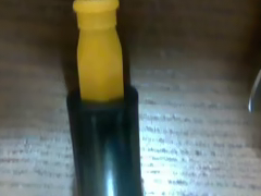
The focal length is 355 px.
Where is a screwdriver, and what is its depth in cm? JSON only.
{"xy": [99, 59], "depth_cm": 8.5}
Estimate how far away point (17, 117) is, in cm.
10.2
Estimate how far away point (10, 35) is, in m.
0.09
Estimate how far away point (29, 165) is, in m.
0.11
